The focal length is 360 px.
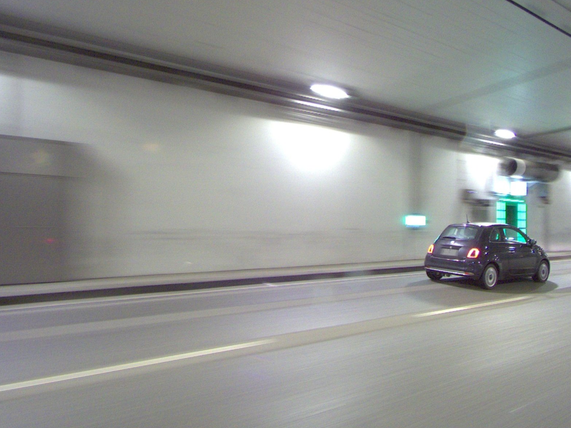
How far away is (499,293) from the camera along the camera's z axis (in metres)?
7.15

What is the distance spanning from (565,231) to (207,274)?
18.9 metres

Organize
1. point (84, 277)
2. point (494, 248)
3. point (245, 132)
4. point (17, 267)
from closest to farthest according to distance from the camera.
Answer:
point (17, 267) < point (84, 277) < point (494, 248) < point (245, 132)

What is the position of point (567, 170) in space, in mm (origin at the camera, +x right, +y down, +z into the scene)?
(14655, -2145, 18248)

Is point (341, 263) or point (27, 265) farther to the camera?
point (341, 263)

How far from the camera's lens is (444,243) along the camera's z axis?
774 centimetres

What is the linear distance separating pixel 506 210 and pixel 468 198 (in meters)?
3.46

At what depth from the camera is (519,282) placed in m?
8.54

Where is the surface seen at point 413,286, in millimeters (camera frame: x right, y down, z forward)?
(2858, 1565, 7916)

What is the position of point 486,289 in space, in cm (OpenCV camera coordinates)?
(432, 156, 756)

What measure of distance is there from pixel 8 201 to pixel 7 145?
1.02 meters

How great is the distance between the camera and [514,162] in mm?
15428

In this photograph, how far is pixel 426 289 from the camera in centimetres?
758

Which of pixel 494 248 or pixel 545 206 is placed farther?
pixel 545 206

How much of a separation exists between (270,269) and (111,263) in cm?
358

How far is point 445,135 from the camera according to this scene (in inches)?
530

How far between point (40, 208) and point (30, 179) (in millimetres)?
557

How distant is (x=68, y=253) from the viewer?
734cm

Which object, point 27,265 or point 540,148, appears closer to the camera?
point 27,265

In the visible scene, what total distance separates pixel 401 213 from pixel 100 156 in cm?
921

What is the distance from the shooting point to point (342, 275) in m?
9.08

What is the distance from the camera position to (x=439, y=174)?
43.5 feet

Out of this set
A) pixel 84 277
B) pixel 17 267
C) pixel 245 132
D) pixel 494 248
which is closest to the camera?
pixel 17 267
